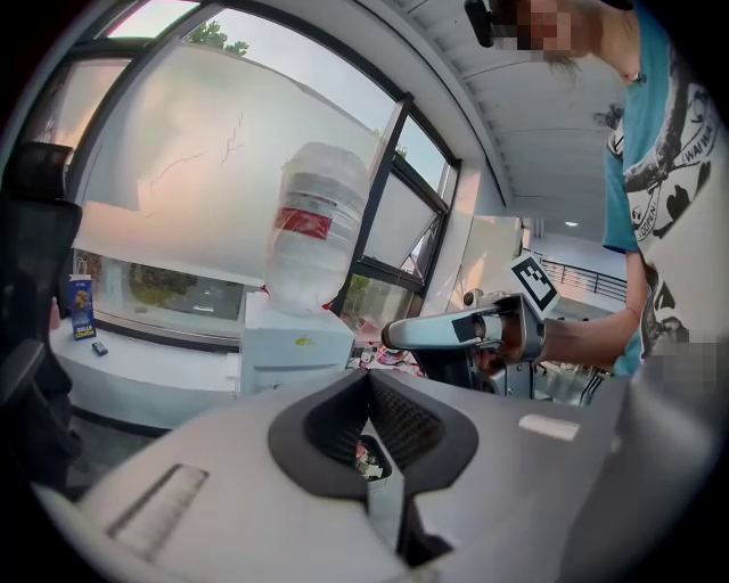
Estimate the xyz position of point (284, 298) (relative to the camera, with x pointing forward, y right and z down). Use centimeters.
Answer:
(41.7, -21.2, 2.6)

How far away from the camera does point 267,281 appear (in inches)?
16.56

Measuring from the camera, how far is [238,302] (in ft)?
2.931

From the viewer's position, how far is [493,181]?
1.613 meters

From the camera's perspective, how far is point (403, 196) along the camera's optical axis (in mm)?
1287

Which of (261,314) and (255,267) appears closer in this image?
(261,314)

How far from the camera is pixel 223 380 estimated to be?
0.572 meters

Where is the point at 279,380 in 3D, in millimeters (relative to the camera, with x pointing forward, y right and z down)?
(397, -232, 245)

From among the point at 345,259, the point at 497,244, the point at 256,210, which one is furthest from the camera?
the point at 497,244

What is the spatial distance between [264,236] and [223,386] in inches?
28.97

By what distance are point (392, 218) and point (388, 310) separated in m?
0.893

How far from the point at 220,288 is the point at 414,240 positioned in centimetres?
151.2

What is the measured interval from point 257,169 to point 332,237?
70.9 cm

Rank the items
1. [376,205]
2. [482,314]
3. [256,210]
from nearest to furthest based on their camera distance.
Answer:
[482,314] → [256,210] → [376,205]

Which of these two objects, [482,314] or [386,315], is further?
[386,315]

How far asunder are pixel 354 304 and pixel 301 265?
1089 millimetres

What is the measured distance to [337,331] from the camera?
0.455 metres

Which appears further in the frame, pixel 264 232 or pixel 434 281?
pixel 434 281

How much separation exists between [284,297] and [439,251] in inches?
60.31

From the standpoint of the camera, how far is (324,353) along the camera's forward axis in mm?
439

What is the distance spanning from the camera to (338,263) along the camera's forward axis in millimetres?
450

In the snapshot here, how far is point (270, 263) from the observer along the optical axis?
0.401 metres

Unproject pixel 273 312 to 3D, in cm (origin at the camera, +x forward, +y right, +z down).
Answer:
(41.8, -24.4, 6.3)
